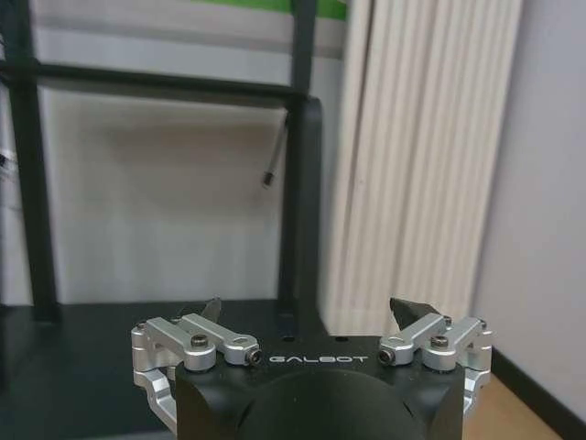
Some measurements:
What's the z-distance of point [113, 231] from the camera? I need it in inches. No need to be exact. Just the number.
34

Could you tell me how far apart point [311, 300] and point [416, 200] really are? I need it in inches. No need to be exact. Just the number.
14

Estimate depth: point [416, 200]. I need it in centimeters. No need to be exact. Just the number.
81

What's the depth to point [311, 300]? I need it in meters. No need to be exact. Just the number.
0.66

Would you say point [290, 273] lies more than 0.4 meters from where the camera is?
yes

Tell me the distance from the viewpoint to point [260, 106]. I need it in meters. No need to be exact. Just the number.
0.75

